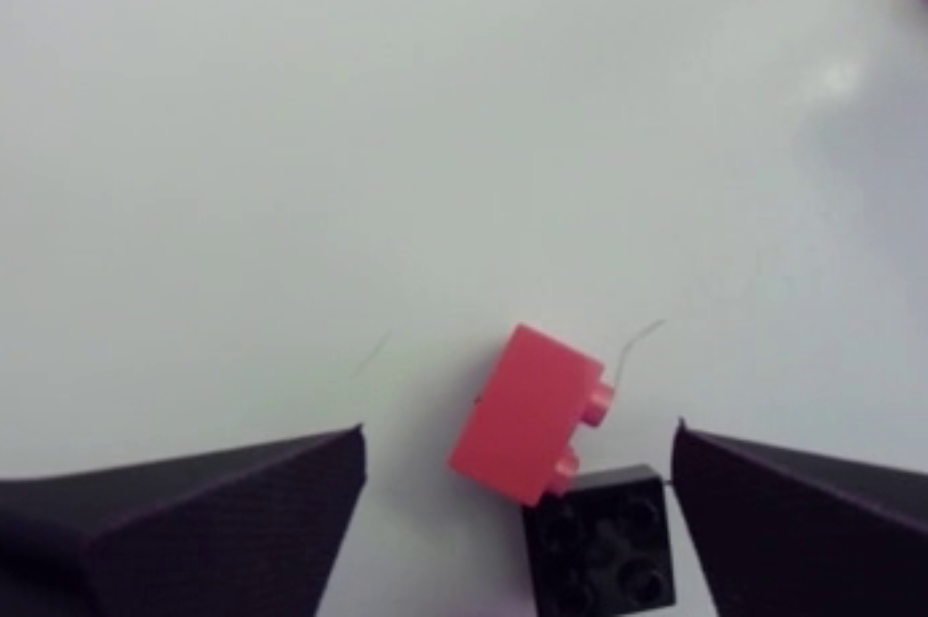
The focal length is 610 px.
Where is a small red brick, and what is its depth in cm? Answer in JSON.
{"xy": [535, 414], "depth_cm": 11.5}
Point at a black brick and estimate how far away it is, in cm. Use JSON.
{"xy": [604, 551], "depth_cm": 12.0}
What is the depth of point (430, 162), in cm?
15.6
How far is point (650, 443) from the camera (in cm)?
14.3
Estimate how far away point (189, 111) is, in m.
0.161
